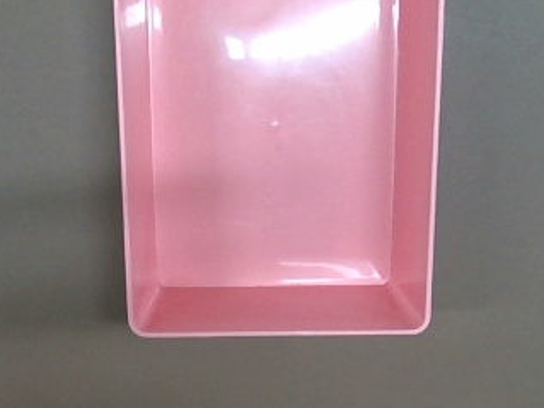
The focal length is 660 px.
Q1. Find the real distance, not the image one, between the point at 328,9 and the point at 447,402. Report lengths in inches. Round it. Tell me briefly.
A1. The point at 328,9 and the point at 447,402 are 15 inches apart.

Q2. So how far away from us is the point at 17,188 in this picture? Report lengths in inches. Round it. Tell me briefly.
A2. The point at 17,188 sits 23 inches from the camera.

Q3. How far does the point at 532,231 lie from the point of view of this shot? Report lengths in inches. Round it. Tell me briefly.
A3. The depth of the point at 532,231 is 24 inches.

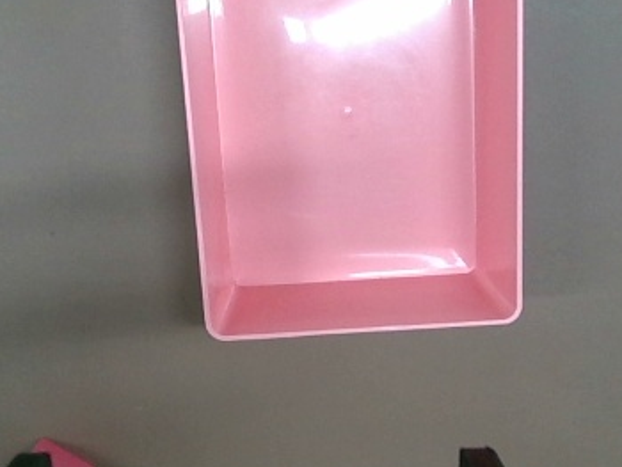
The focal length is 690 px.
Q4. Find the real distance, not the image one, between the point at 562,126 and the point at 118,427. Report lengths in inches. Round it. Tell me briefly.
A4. The point at 562,126 and the point at 118,427 are 19 inches apart.

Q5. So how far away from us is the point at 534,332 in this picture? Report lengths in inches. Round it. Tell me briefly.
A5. The point at 534,332 sits 25 inches from the camera.

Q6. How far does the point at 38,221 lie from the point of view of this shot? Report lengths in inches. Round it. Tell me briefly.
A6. The depth of the point at 38,221 is 24 inches.

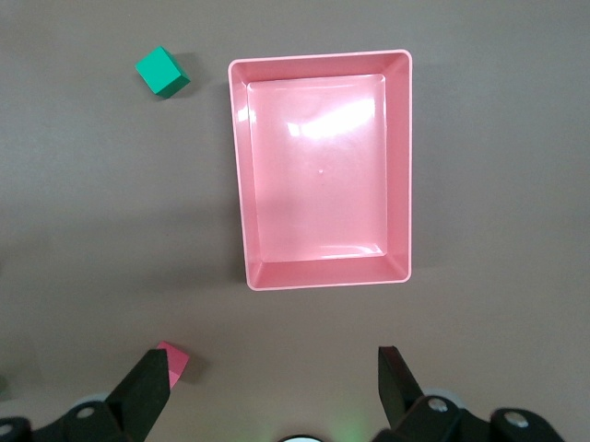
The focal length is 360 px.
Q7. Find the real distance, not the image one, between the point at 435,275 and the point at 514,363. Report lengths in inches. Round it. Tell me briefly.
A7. The point at 435,275 and the point at 514,363 are 9 inches apart.

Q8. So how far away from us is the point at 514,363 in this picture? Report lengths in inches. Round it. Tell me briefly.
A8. The point at 514,363 sits 26 inches from the camera.

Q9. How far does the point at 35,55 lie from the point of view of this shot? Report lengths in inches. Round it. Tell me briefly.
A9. The depth of the point at 35,55 is 22 inches.

